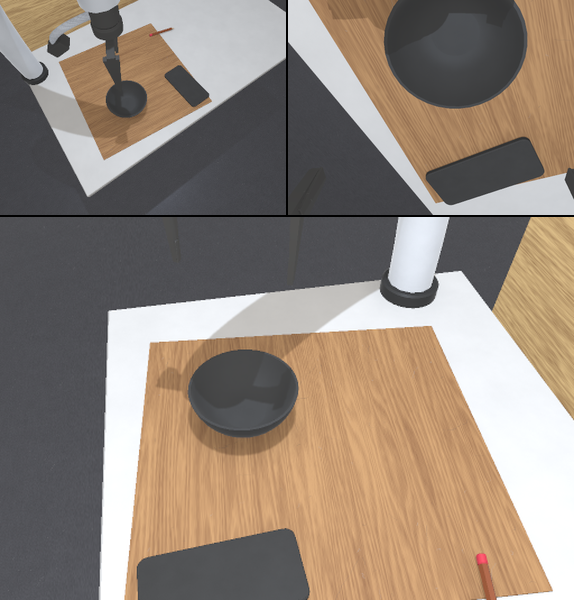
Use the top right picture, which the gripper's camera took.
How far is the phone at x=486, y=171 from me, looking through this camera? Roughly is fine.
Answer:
roughly 40 cm
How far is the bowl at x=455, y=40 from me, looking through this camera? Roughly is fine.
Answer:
roughly 30 cm
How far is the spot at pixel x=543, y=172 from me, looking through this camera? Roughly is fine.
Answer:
roughly 39 cm
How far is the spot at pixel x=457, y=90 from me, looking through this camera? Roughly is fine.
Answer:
roughly 31 cm
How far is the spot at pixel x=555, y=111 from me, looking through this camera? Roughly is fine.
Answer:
roughly 34 cm
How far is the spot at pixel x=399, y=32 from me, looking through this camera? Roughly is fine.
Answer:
roughly 27 cm
